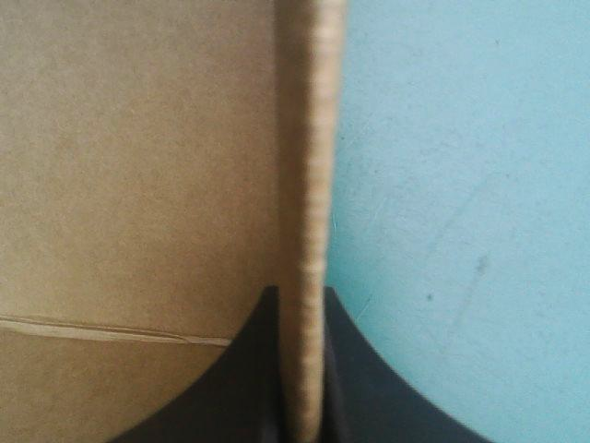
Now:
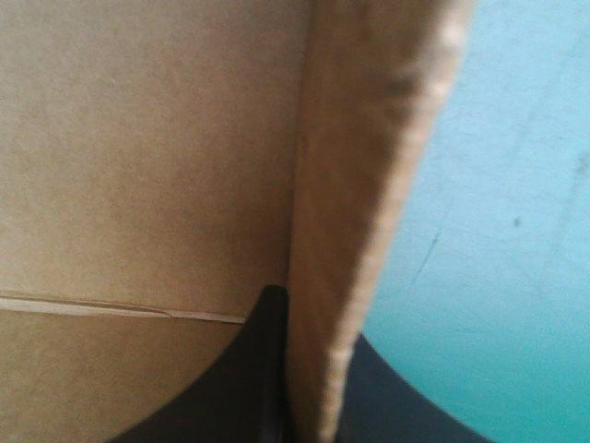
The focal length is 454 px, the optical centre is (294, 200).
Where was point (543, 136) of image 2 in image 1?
[454, 239]
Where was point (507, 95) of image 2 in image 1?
[431, 207]
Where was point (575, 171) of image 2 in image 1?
[475, 269]
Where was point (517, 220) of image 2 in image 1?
[430, 295]
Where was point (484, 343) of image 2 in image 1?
hidden
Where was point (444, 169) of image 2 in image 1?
[383, 249]
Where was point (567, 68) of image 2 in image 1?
[474, 197]
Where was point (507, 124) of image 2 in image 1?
[429, 226]
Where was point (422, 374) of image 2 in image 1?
hidden
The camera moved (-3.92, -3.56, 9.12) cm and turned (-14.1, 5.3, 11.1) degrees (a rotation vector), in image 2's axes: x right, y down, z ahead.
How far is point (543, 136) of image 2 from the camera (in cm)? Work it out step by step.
Same point in image 1: (454, 239)
Lens distortion: small
Corrected for the turn = (454, 239) rotated by (14.1, -5.3, -11.1) degrees = (404, 100)
Parallax in x = 404 - 543 = -139 px
Pixels from centre = 404 - 294 = 110 px
Depth = (focal length · move right - pixels from centre · move ahead) / parallax = (454 · (-3.92) - 110 · 9.12) / (-139) = (-1779.68 - 1003.2) / (-139) = -2782.88 / (-139) = 20.0 cm
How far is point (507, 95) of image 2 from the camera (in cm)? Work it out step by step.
Same point in image 1: (431, 207)
Lens distortion: small
Corrected for the turn = (431, 207) rotated by (14.1, -5.3, -11.1) degrees = (378, 72)
Parallax in x = 378 - 507 = -129 px
Pixels from centre = 378 - 294 = 84 px
Depth = (focal length · move right - pixels from centre · move ahead) / parallax = (454 · (-3.92) - 84 · 9.12) / (-129) = (-1779.68 - 766.08) / (-129) = -2545.76 / (-129) = 19.7 cm
